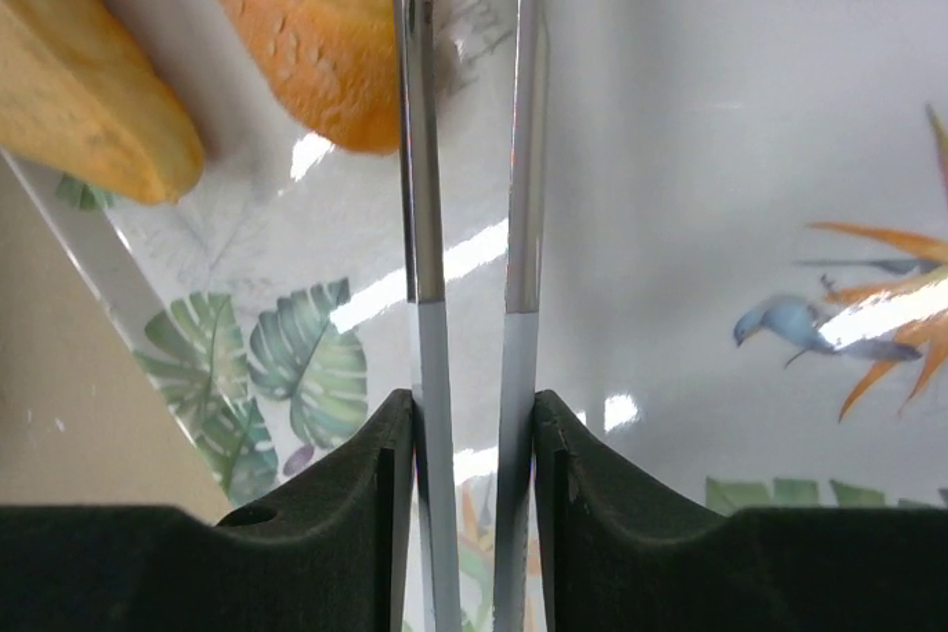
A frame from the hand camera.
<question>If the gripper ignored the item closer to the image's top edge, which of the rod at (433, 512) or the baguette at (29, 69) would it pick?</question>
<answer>the rod</answer>
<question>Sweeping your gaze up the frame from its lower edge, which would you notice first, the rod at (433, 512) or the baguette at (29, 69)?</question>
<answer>the rod</answer>
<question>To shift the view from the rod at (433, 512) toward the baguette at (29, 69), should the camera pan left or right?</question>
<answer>left</answer>
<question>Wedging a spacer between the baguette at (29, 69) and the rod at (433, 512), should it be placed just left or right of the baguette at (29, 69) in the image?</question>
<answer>right</answer>
